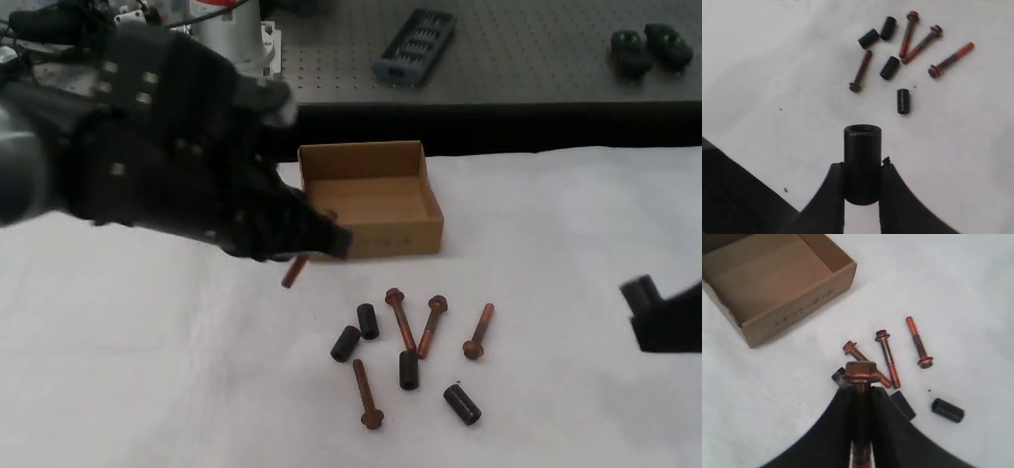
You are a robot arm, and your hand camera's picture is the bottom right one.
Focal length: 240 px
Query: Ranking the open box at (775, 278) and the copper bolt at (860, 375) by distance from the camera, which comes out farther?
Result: The open box
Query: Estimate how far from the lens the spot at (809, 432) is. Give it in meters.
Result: 0.077 meters
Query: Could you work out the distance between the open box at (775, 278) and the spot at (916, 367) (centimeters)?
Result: 20.8 centimeters
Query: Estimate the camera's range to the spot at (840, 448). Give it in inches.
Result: 2.7 inches
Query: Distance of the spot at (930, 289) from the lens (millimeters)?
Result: 349 millimeters
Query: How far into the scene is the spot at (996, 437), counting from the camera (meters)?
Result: 0.288 meters
